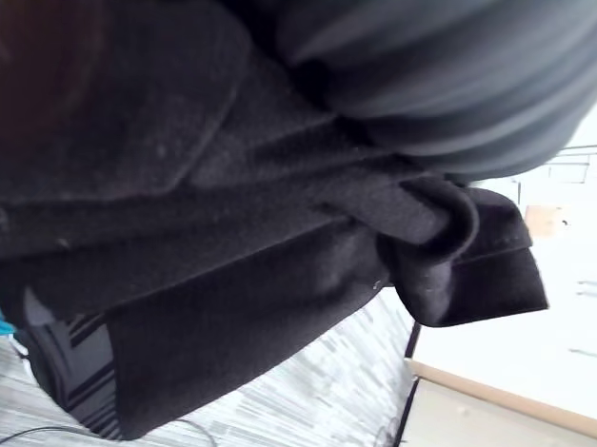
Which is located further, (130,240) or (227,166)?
(130,240)

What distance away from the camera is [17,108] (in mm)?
71

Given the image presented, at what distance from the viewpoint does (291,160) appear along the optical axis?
67mm

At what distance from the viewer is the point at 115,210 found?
0.283 ft

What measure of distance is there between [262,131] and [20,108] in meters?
0.06

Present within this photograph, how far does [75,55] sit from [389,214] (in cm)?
9.0

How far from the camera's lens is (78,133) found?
0.08 metres

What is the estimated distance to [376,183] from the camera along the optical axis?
7.4 cm

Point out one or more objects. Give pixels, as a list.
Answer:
- black cloth [231,280]

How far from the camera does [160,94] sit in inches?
3.08

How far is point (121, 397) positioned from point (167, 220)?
0.12 m

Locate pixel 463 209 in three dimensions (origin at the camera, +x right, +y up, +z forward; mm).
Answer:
(50, 4, 86)

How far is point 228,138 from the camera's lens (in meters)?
0.06

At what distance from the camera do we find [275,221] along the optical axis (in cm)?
7.5

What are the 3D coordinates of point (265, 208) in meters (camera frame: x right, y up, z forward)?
(-0.008, 0.004, 0.072)

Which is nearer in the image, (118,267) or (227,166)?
(227,166)
